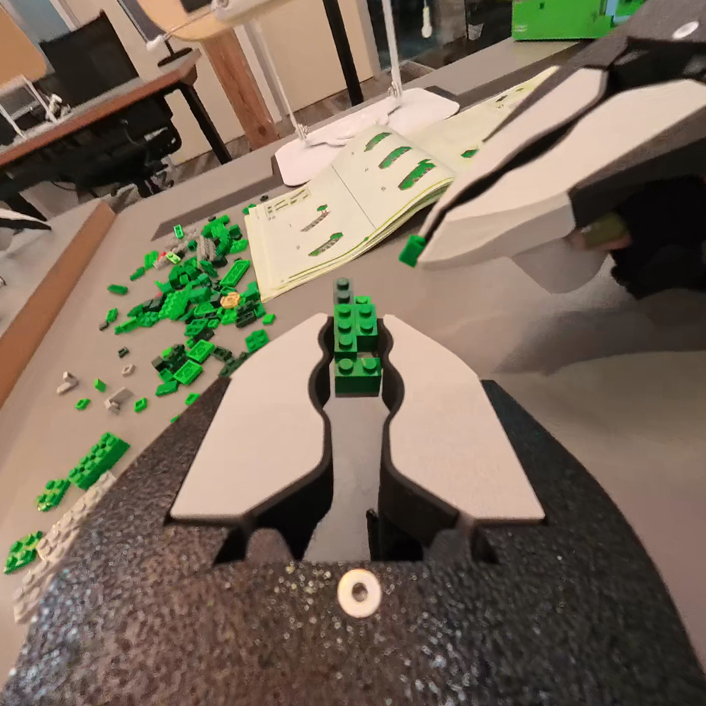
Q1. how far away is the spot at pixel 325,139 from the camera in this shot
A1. Approximately 470 mm.

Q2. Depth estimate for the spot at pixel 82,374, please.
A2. Approximately 306 mm.

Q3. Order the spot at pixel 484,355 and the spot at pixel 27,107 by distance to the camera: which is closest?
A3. The spot at pixel 484,355.

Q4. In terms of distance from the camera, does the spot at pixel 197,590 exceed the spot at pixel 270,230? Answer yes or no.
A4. No.

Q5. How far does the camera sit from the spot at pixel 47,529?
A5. Approximately 211 mm.

